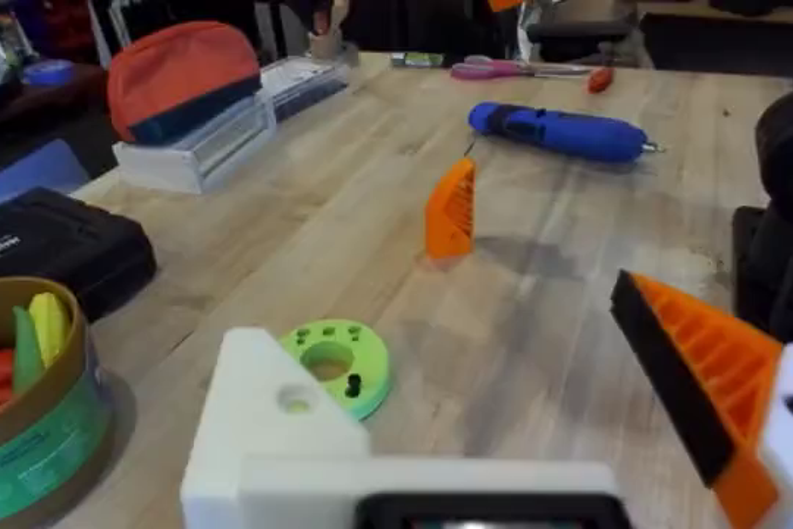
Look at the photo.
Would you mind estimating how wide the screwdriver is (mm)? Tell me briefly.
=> The screwdriver: about 47 mm.
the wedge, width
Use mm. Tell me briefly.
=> About 41 mm, judging by the image.
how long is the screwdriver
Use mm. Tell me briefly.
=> Probably 216 mm.
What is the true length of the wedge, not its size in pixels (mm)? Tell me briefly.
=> close to 80 mm
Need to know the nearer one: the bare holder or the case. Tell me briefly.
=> the bare holder
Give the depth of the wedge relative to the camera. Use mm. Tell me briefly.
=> 458 mm.
